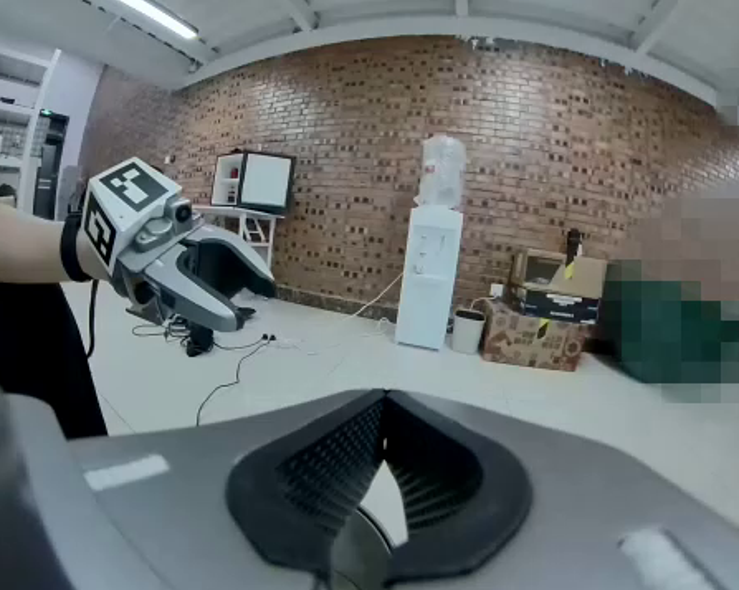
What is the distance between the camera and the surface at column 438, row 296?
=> Depth: 140.7 centimetres.
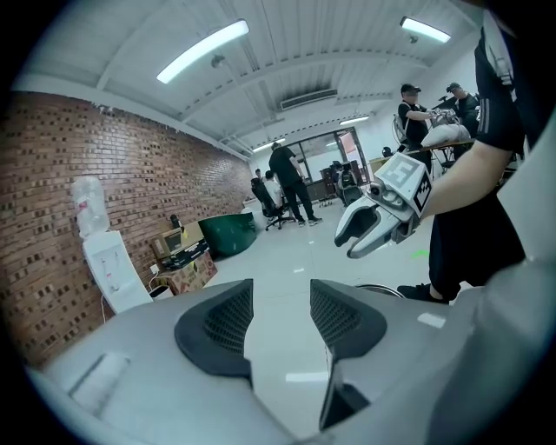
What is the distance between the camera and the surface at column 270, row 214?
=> Depth: 273.2 centimetres.
